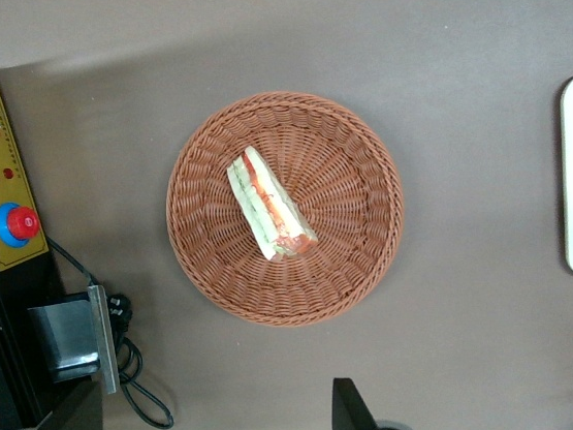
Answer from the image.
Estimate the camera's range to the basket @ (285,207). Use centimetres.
approximately 44.2 centimetres
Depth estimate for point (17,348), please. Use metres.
approximately 0.464 metres
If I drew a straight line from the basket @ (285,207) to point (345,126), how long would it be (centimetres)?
approximately 12.4 centimetres
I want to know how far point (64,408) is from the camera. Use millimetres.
approximately 112 millimetres
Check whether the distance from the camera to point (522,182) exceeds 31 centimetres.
yes
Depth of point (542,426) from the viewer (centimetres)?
approximately 59.2 centimetres
